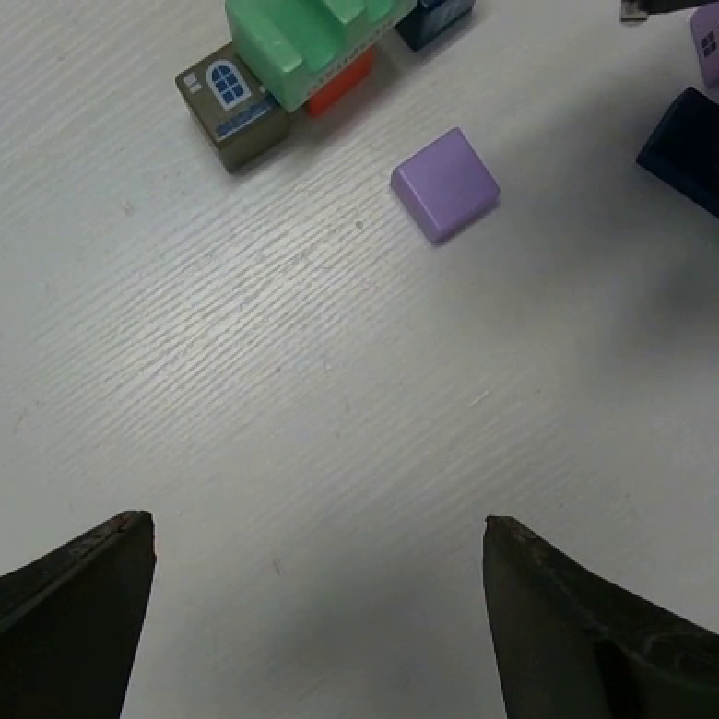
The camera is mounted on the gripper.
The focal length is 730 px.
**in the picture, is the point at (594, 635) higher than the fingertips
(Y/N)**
N.

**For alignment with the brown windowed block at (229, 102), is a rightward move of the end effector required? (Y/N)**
N

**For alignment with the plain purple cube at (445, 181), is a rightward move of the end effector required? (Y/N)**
Y

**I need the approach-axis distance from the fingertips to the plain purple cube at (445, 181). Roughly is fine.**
Still 17 cm.

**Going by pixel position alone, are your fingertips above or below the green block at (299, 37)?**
In the frame, the fingertips are below the green block at (299, 37).

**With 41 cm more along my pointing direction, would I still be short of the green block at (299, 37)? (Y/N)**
N

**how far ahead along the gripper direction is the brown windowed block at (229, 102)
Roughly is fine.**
17 cm.

